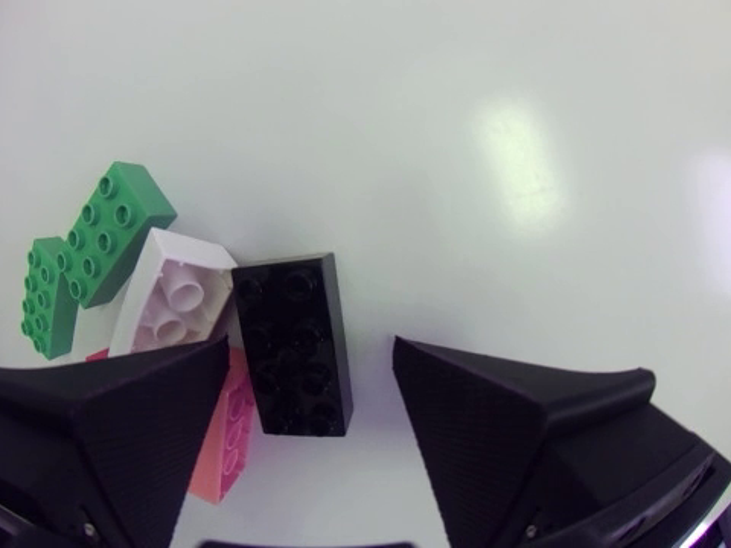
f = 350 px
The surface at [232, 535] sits 0.154 metres from the camera.
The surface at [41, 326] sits 0.120 metres from the camera.
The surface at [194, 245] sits 0.109 metres from the camera.
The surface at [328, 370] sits 0.109 metres from the camera.
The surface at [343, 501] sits 0.140 metres from the camera.
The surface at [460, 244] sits 0.117 metres from the camera.
